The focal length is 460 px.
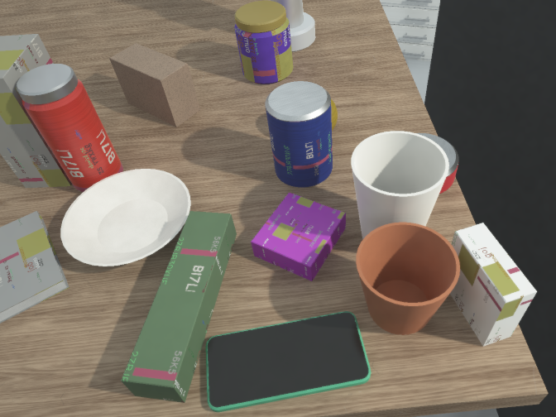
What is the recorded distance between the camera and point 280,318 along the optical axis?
0.46 m

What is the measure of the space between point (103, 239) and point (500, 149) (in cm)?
83.4

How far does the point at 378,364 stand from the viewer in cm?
41.4

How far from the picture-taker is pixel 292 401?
1.315ft

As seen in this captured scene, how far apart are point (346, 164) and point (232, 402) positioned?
1.060 feet

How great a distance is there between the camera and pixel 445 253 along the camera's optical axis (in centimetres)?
40.5

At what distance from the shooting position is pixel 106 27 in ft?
3.03

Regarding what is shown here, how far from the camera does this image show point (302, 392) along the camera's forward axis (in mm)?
398

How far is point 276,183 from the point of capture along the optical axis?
1.913 ft

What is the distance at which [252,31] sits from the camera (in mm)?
667

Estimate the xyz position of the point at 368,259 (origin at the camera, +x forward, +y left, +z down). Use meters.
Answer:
(0.428, -0.085, 0.048)

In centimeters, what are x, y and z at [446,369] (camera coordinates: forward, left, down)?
(40.3, -15.0, 14.3)

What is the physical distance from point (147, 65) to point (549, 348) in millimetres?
868

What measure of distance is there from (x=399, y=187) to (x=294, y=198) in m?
0.12

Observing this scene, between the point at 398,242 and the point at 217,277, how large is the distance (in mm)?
185

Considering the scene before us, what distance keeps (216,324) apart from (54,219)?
0.27 metres

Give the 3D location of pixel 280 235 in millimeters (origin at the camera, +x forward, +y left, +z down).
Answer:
(491, -2, 29)

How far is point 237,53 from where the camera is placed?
0.81 meters
